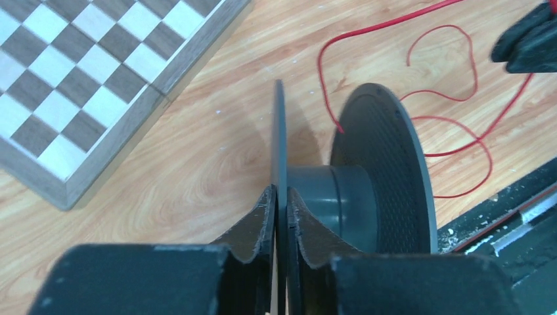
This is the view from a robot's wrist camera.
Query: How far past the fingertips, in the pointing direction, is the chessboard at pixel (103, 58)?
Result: 16.7 centimeters.
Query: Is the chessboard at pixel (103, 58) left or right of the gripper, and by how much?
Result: Left: 17.4 centimeters.
